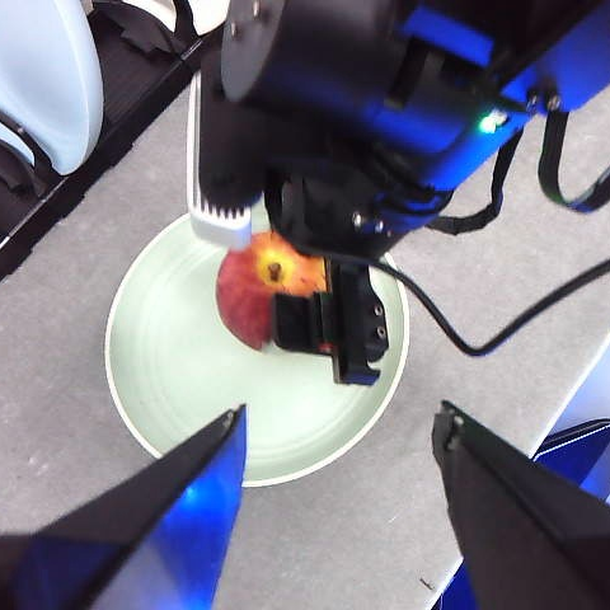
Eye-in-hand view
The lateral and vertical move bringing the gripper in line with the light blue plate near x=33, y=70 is 22.5 centimetres left and 8.4 centimetres up.
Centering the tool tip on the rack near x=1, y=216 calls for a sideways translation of 25.9 centimetres left.
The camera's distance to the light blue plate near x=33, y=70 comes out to 42.1 centimetres.
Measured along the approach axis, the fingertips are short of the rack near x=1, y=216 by 33.0 centimetres.
